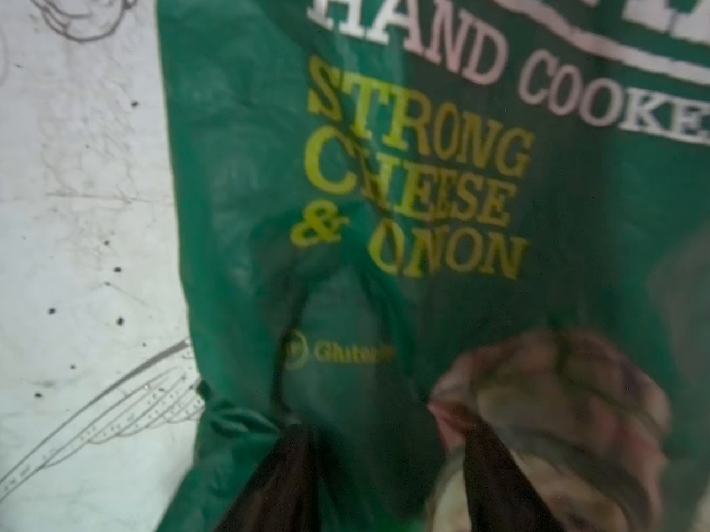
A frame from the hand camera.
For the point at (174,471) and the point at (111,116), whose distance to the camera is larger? The point at (174,471)
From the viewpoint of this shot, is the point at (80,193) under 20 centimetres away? Yes
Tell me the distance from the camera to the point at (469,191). About 8.8 centimetres
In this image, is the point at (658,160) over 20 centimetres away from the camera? No
